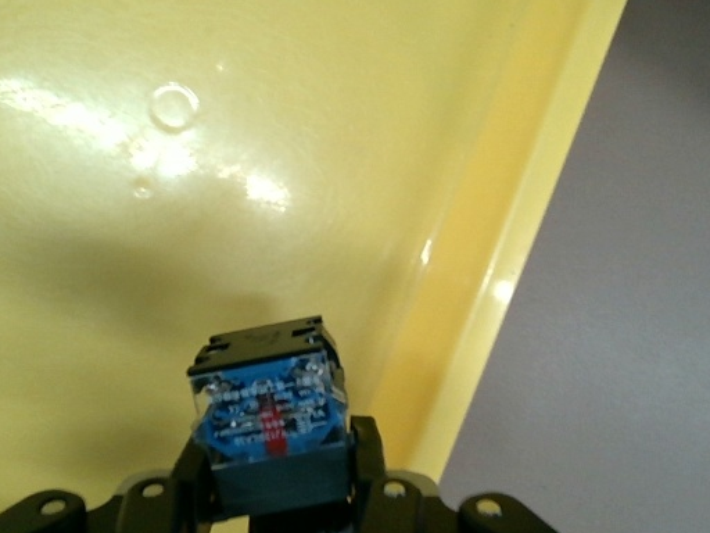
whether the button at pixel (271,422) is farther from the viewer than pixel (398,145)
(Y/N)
N
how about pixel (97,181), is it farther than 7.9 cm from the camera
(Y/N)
Y
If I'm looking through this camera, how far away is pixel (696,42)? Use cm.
25 cm
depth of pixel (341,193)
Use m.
0.20 m
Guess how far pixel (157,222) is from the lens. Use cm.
18 cm
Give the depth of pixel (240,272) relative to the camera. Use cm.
19 cm
